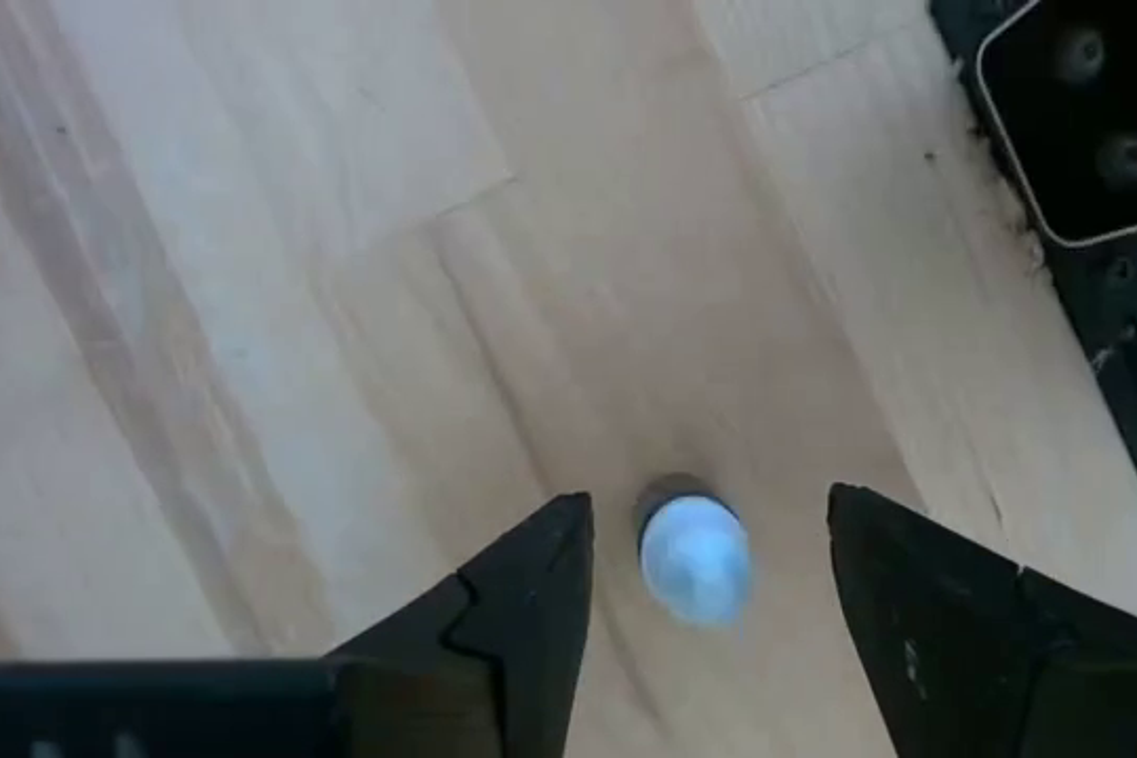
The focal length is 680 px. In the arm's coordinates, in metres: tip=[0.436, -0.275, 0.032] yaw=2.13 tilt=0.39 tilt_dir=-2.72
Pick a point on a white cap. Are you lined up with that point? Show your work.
White cap: pixel (706, 586)
Going straight down, the gripper lands at: (685, 486)
Error right in the picture ≈ -0.001 m
Error up in the picture ≈ -0.013 m
Picture right, in the arm's axes = (cos(yaw), sin(yaw)) = (cos(2.13), sin(2.13)) = (-0.531, 0.848)
Picture up, in the arm's axes = (-sin(yaw), cos(yaw)) = (-0.848, -0.531)
Move = error right · picture right + error up · picture up = -0.001 · (-0.531, 0.848) + (-0.013) · (-0.848, -0.531) = (0.012, 0.006) m
New position = tip + move = (0.436, -0.275) + (0.012, 0.006) = (0.448, -0.269) m
Length of the move = √(0.012² + 0.006²) = 0.013 m
Lined up (within 0.02 m)? 0.013 < 0.02, so yes
